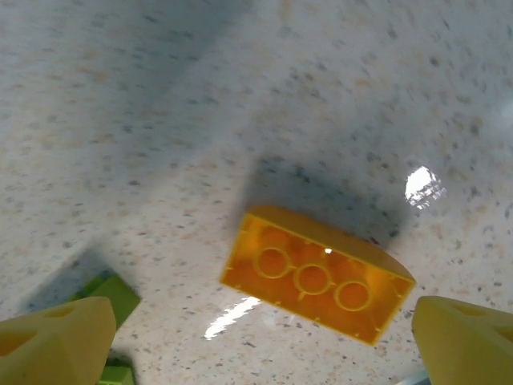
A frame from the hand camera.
To be in line with the yellow-orange lego located at column 291, row 261, the fingertips should slide 11 millimeters right.
The forward offset of the yellow-orange lego located at column 291, row 261 from the gripper's fingertips along the tool axis is 25 millimeters.
